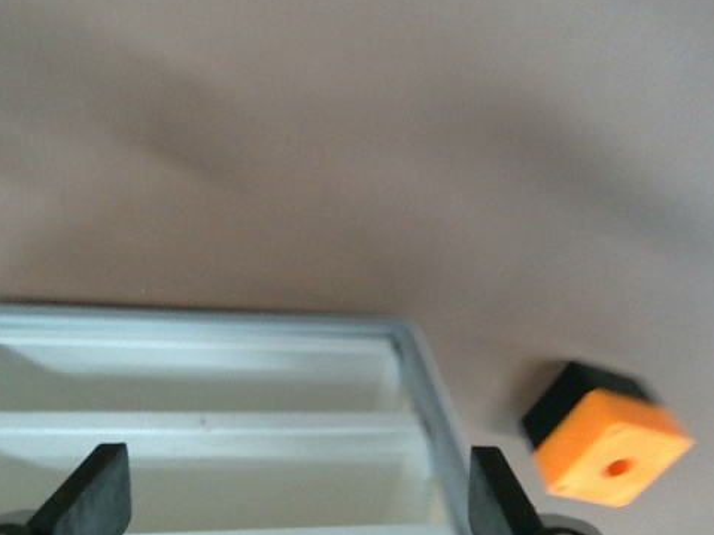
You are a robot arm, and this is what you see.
Please report the distance between the lens and point (21, 184). 303 millimetres
Checking: how far is point (614, 160) from my camera right now? 347 millimetres
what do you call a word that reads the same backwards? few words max a palindrome
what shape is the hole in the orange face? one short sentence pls The hole is round.
Find the distance between the spot seen at (428, 403) and the camera. 336 millimetres
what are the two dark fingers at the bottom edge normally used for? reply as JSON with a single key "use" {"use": "gripping objects"}
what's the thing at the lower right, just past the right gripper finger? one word Block
